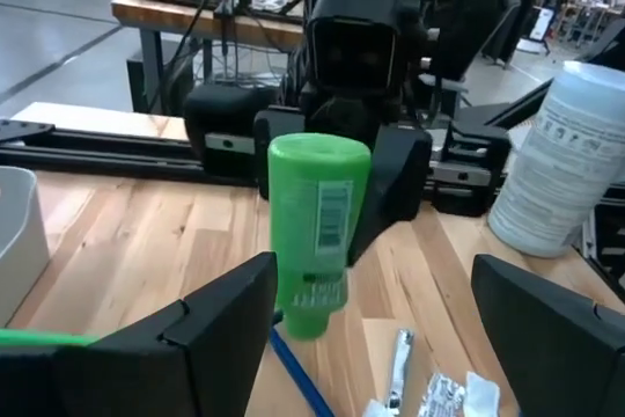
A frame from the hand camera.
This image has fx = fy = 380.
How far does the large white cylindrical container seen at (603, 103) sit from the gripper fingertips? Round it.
39cm
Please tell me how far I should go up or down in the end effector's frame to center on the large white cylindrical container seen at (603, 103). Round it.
3cm up
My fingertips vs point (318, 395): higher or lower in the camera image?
higher
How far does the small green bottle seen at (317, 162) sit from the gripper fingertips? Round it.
4cm
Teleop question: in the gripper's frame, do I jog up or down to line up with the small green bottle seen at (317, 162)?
up
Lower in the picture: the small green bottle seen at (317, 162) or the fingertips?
the fingertips
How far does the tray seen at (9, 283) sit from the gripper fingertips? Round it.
30cm
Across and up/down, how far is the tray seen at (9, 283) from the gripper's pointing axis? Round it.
26cm left, 9cm down
